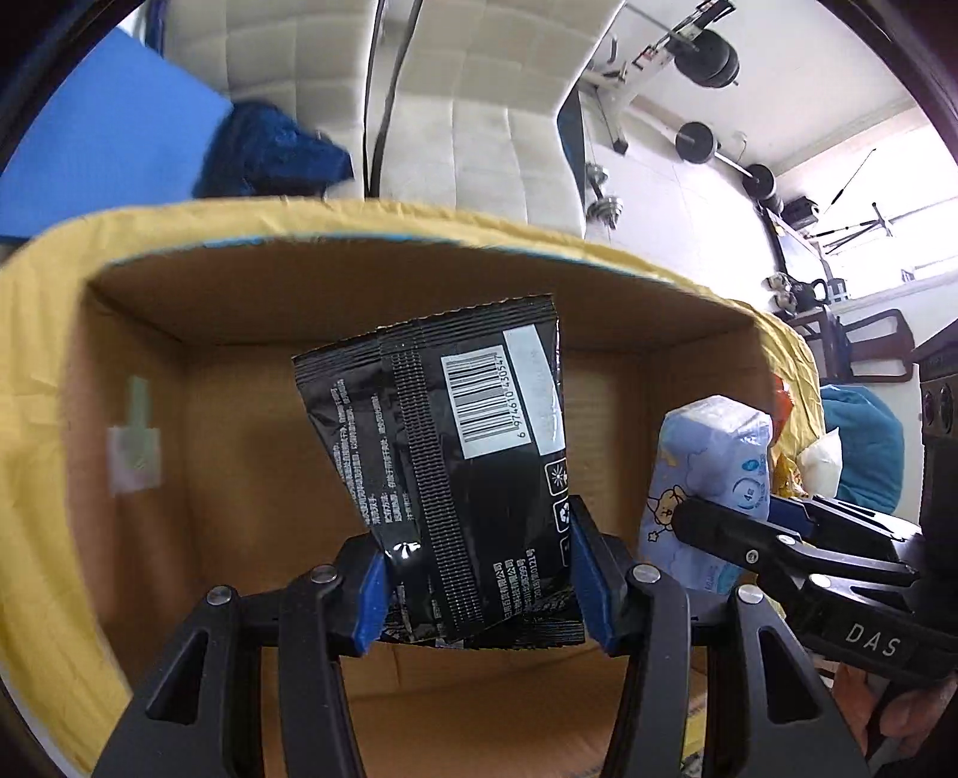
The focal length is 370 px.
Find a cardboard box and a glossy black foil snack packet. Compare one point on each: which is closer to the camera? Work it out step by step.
Cardboard box: pixel (247, 506), depth ≈ 15.7 cm
Glossy black foil snack packet: pixel (437, 417), depth ≈ 8.9 cm
Comparison: 8.9 < 15.7
Answer: glossy black foil snack packet
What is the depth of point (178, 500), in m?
0.14
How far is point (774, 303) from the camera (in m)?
1.65
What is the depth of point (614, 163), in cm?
128.9
